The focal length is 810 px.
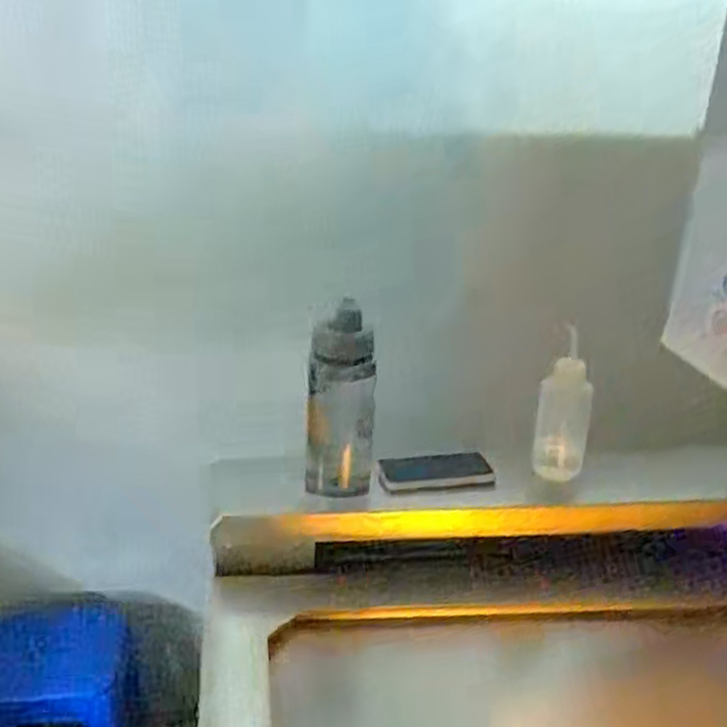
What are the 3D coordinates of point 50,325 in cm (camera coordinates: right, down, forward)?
(-63.4, -7.6, 162.8)

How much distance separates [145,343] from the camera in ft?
5.397

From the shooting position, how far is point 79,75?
1078mm

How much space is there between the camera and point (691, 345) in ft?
3.659

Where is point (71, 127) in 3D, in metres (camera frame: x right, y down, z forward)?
(-0.424, -0.341, 1.180)

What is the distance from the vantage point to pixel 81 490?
1.922 m

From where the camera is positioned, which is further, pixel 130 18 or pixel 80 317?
pixel 80 317

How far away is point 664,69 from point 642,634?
0.845 m

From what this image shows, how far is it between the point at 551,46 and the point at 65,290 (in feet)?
3.234

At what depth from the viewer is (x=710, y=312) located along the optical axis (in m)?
1.091

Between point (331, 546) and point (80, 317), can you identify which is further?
point (80, 317)

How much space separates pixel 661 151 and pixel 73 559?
5.219ft

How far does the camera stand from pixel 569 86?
4.281 feet

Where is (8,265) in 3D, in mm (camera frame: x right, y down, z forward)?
(-671, -185, 1523)

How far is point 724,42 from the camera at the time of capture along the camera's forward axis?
1156mm

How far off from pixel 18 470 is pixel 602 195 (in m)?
1.407

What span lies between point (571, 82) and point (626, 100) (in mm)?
122

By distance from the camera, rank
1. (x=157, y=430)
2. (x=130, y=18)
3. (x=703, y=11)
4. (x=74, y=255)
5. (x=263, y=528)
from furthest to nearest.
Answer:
(x=157, y=430), (x=74, y=255), (x=703, y=11), (x=263, y=528), (x=130, y=18)

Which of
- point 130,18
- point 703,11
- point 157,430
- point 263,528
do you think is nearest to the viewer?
point 130,18

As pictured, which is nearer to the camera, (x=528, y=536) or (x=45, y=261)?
(x=528, y=536)

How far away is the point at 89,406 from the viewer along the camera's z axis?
177.8 centimetres

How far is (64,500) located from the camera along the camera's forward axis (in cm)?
193.0

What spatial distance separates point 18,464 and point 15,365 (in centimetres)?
27.5
